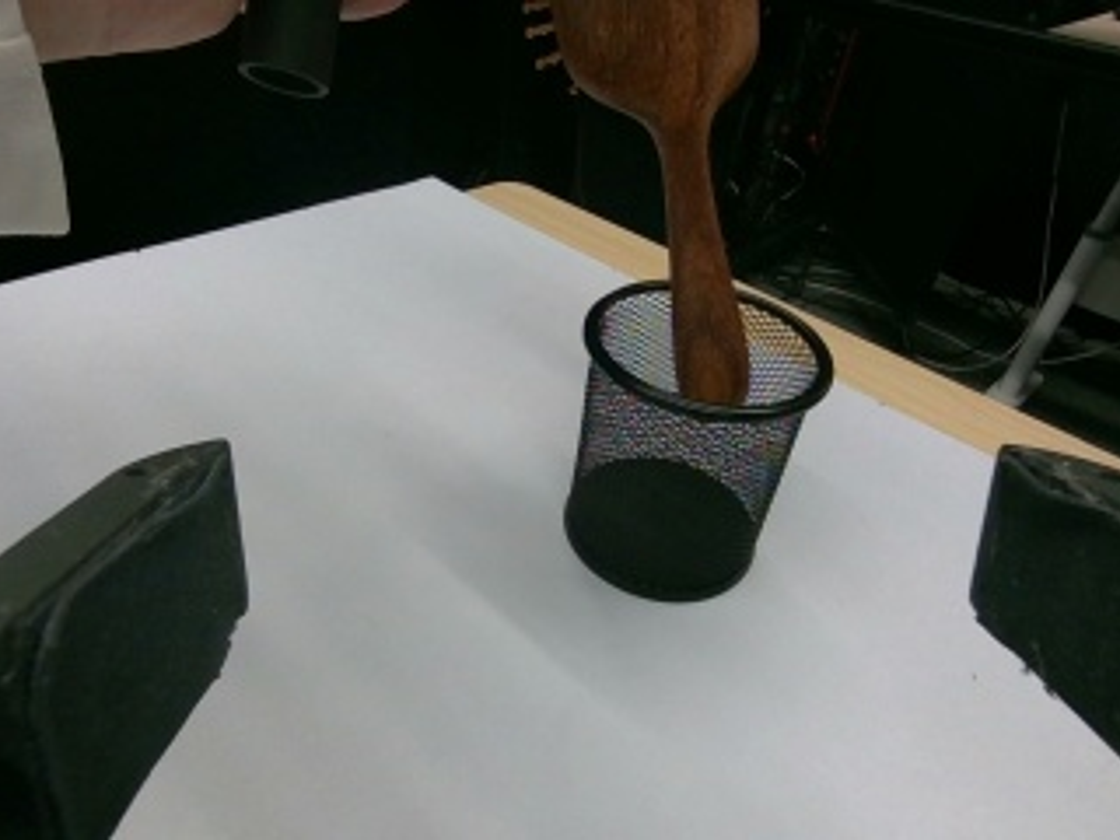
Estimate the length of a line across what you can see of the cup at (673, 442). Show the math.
Physical size: about 7.2 cm
Edges: (584, 433), (786, 455)
Size in the image = sqrt((786 - 584)^2 + (455 - 433)^2) = 203 px
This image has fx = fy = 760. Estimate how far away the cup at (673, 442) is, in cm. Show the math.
Distance = focal length * physical size / size in the image = 760 * 7.2 / 203 = 27.0 cm
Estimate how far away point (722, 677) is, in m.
0.276
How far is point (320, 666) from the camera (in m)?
0.266
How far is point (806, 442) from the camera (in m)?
0.392
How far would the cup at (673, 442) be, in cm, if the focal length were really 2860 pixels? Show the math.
Distance = focal length * physical size / size in the image = 2860 * 7.2 / 203 = 101.4 cm
